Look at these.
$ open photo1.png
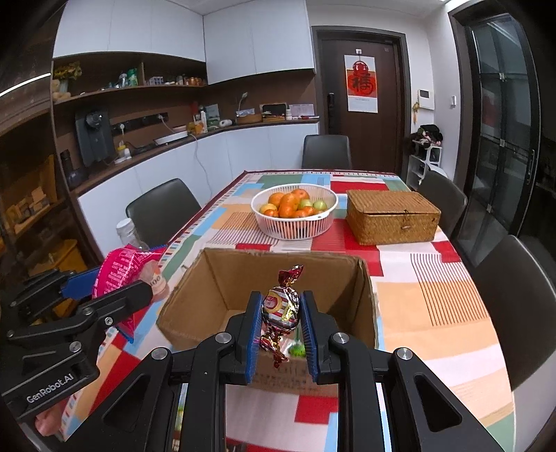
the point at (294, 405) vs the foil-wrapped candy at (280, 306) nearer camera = The foil-wrapped candy at (280, 306)
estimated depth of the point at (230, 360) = 2.7 inches
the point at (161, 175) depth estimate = 44.5 inches
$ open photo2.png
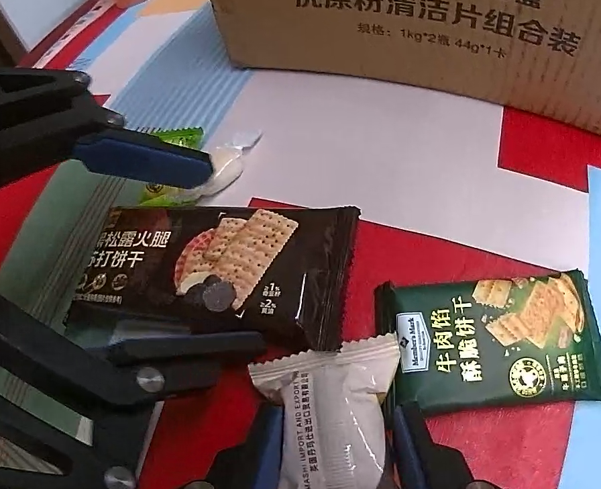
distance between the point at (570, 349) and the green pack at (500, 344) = 1.1 inches
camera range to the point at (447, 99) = 7.9 inches
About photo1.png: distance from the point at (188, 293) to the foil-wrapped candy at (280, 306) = 8.0 inches
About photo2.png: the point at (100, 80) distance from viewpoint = 10.9 inches
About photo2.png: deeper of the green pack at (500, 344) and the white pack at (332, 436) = The green pack
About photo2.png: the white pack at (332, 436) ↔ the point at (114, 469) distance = 2.3 inches
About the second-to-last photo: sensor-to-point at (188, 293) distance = 10.5 inches
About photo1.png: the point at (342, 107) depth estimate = 75.3 inches
